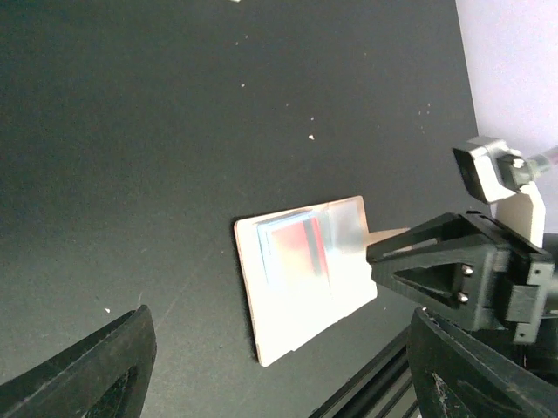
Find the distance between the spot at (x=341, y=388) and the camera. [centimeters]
30.1

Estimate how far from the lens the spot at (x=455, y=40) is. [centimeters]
61.1

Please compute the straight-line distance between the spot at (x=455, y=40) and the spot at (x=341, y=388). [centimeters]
61.9

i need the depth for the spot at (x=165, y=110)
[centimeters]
21.1

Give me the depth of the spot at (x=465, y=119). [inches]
23.6

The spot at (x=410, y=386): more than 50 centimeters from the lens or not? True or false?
false

